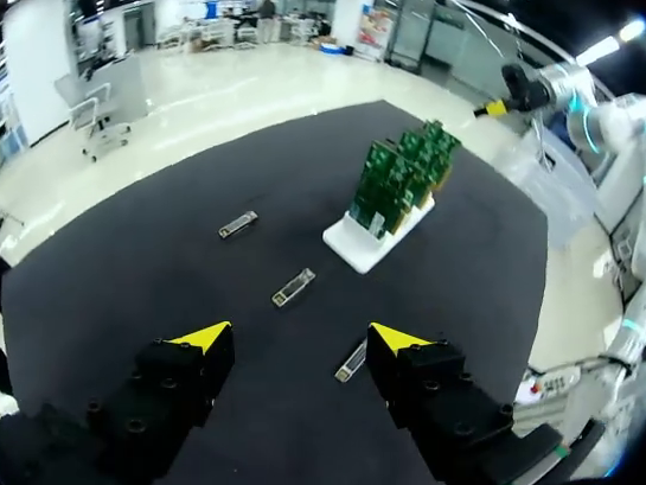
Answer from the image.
[request] Which is farther from the spot the photo was taken from, the spot at <289, 26> or the spot at <193, 132>? Tell me briefly.
[reply] The spot at <289, 26> is farther.
[request] Which is farther from the spot the photo was taken from, the spot at <417, 216> or the spot at <435, 110>? Tell me briefly.
[reply] The spot at <435, 110> is farther.
[request] Which is farther from the spot the photo was taken from, the spot at <364, 242> or the spot at <95, 184>? Tell me briefly.
[reply] The spot at <95, 184> is farther.
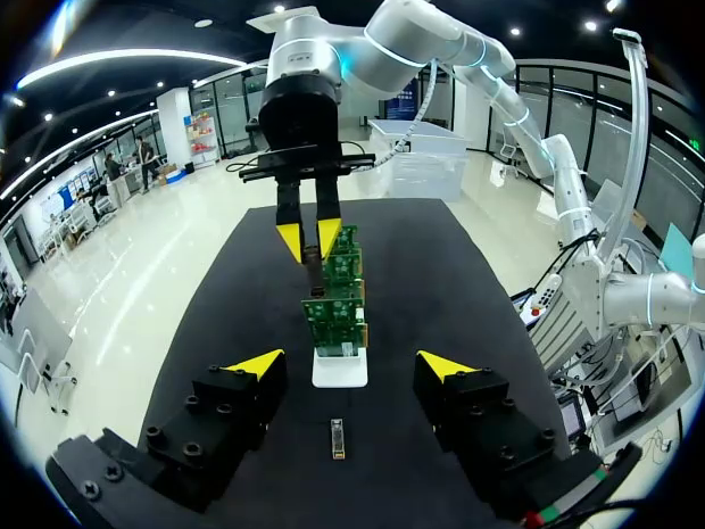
[request] Which is farther from the spot the photo was taken from, the spot at <241, 149> or the spot at <262, 195>? Tell me briefly.
[reply] The spot at <241, 149> is farther.
[request] Which is farther from the spot the photo was taken from, the spot at <297, 422> or the spot at <397, 134>? Tell me briefly.
[reply] The spot at <397, 134> is farther.
[request] Which is farther from the spot the photo was taken from, the spot at <192, 286> or the spot at <545, 294>? Tell me briefly.
[reply] The spot at <192, 286> is farther.
